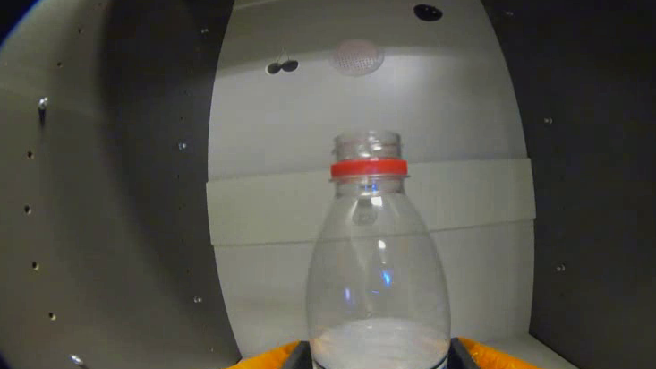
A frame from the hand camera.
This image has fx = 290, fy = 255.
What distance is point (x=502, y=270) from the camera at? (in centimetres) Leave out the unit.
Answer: 24.9
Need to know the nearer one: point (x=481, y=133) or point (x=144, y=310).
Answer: point (x=144, y=310)
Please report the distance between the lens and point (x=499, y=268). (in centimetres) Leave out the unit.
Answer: 25.0
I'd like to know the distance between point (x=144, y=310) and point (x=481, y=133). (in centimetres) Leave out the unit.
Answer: 36.3
